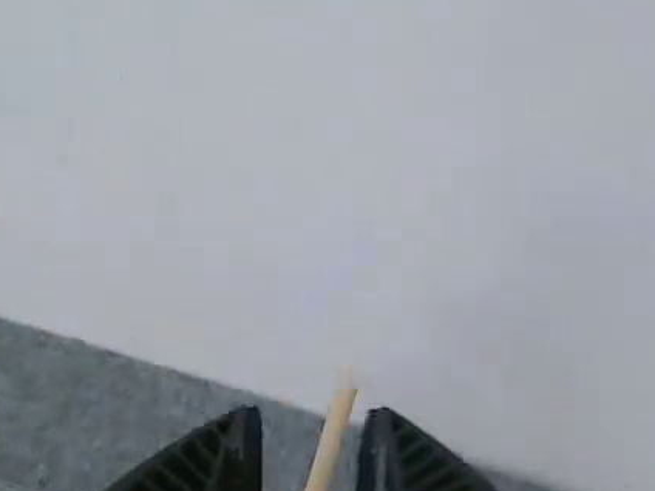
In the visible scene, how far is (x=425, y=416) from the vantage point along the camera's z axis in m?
0.444

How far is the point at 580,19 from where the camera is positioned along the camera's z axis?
28.3 centimetres

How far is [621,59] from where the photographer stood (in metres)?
0.289

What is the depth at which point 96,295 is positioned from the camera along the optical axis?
44.8 cm

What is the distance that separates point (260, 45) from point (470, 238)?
0.140 metres

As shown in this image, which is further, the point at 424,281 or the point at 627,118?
the point at 424,281

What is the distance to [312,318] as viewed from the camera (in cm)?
41.8

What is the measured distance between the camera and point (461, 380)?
1.382ft

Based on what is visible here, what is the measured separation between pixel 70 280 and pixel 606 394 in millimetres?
336

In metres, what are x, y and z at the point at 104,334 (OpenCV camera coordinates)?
(-0.151, 0.060, 0.467)

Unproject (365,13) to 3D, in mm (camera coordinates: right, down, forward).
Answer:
(16, -97, 298)

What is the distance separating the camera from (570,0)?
279 millimetres

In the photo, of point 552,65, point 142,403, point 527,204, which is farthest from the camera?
point 142,403

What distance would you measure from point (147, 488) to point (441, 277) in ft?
0.961

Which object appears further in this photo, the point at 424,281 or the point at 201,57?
the point at 424,281

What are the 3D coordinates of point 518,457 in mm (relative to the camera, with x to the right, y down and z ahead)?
(125, 139, 450)

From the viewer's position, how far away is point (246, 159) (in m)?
0.360

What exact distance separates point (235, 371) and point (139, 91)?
0.644ft

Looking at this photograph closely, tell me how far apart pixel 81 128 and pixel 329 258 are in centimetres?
15.0

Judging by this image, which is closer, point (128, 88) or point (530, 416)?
point (128, 88)

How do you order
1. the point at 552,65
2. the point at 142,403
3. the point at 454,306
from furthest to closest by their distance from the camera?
the point at 142,403 → the point at 454,306 → the point at 552,65

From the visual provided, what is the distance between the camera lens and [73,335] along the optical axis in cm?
47.5

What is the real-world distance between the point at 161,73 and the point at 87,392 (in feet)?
0.712
